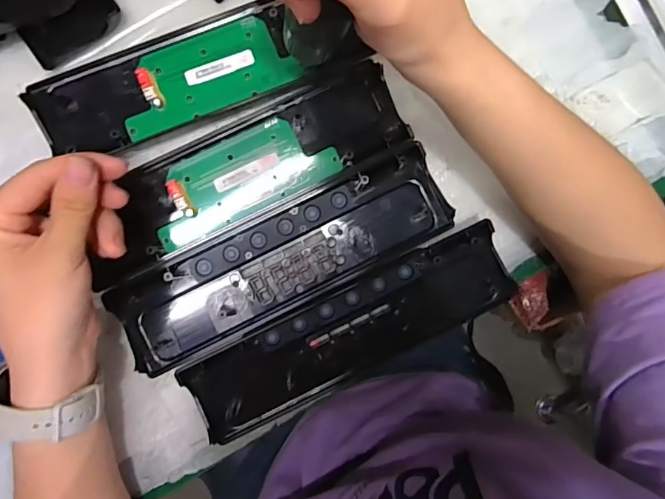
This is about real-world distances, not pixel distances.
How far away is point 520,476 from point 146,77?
345 mm

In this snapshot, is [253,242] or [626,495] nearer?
[626,495]

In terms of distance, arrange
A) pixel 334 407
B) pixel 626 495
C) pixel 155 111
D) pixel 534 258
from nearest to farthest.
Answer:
1. pixel 626 495
2. pixel 155 111
3. pixel 534 258
4. pixel 334 407

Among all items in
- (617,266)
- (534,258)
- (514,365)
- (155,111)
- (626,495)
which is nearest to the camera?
(626,495)

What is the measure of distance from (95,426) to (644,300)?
1.109ft

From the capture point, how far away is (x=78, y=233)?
249 millimetres

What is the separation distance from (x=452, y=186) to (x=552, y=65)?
0.122m

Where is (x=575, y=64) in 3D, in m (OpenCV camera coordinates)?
(0.187, -0.143, 0.367)

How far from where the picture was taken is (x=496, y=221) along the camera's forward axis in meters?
0.369

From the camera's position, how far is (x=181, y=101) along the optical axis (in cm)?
33.5

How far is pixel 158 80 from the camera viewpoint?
0.331 m

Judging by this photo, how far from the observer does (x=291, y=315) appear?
348 mm

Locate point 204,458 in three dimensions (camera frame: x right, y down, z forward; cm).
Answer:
(-9.5, 15.6, 35.4)

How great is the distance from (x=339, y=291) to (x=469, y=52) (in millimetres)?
189

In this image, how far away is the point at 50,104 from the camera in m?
0.331

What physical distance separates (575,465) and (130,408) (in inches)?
11.40

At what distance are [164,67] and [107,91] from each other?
45 millimetres

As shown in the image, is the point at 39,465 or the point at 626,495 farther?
the point at 39,465

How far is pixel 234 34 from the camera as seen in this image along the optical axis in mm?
337

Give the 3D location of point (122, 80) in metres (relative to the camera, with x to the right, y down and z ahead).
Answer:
(-0.151, -0.122, 0.342)

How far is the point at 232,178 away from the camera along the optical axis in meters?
0.339

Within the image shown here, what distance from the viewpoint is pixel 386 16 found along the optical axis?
0.555ft

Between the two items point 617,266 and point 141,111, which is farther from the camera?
point 141,111
